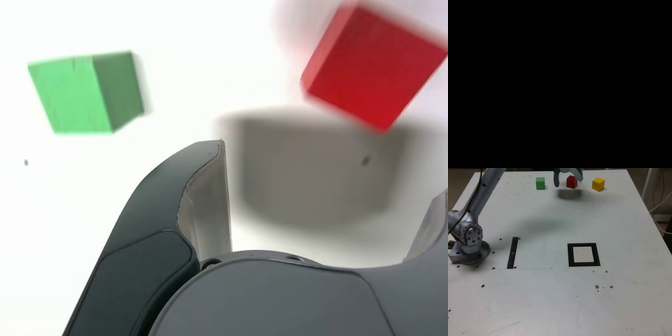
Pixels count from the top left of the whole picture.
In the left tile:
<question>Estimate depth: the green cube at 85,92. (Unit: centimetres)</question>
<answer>approx. 14.2 centimetres</answer>
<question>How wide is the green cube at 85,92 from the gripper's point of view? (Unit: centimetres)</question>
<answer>approx. 5.5 centimetres</answer>
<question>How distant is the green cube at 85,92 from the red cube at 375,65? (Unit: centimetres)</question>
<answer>approx. 13.6 centimetres</answer>
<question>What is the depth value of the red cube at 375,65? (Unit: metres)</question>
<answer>approx. 0.107 metres</answer>
